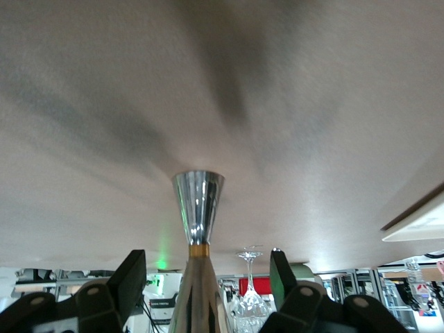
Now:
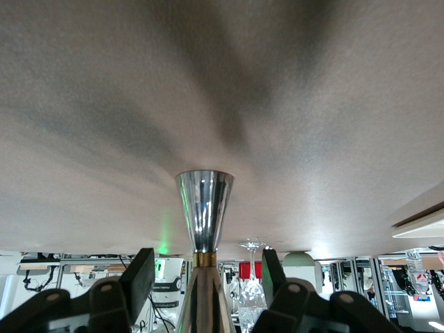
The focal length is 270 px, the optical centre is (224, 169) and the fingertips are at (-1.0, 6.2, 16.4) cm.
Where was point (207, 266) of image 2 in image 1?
[201, 257]
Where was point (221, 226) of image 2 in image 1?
[213, 221]
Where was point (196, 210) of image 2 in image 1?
[191, 206]
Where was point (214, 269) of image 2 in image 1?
[208, 261]
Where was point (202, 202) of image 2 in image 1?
[196, 199]
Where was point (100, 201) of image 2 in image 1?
[102, 205]
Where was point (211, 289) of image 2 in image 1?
[206, 278]
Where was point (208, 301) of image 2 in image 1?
[203, 290]
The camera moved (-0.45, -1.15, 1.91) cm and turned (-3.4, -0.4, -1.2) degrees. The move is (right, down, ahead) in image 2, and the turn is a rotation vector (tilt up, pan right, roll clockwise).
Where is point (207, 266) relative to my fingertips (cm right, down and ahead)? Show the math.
In image 1: (201, 257)
Lens distortion: small
Corrected for the turn = (201, 257) rotated by (3.4, 0.4, 1.2) degrees = (202, 239)
Shift in y = 239 - 266 = -27 px
Pixels from centre = 239 - 169 = 70 px
Depth = (focal length * move down - pixels from centre * move ahead) / shift = (270 * (-1.15) - 70 * 1.91) / (-27) = (-310.5 - 133.7) / (-27) = -444.2 / (-27) = 16.5 cm
Right of the camera = (x - centre x) * depth / focal length = (207 - 224) * 16.5 / 270 = -1.0 cm
Down from the camera = (y - centre y) * depth / focal length = (266 - 169) * 16.5 / 270 = 5.9 cm
From the fingertips = (right, down, depth) - fingertips = (-1.0, 5.9, 16.5) - (-1.0, 6.2, 16.4) = (0.0, -0.3, 0.1) cm
If I closed now, would that point be between the fingertips? yes
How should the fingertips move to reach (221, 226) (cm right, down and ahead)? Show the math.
In image 1: (213, 221)
Lens distortion: small
Corrected for the turn = (213, 221) rotated by (3.4, 0.4, 1.2) degrees = (214, 204)
Shift in y = 204 - 226 = -22 px
Pixels from centre = 204 - 169 = 35 px
Depth = (focal length * move down - pixels from centre * move ahead) / shift = (270 * (-1.15) - 35 * 1.91) / (-22) = (-310.5 - 66.85) / (-22) = -377.35 / (-22) = 17.2 cm
Right of the camera = (x - centre x) * depth / focal length = (221 - 224) * 17.2 / 270 = -0.2 cm
Down from the camera = (y - centre y) * depth / focal length = (226 - 169) * 17.2 / 270 = 3.6 cm
From the fingertips = (right, down, depth) - fingertips = (-0.2, 3.6, 17.2) - (-1.0, 6.2, 16.4) = (0.8, -2.6, 0.8) cm
If I closed now, would that point be between the fingertips? no
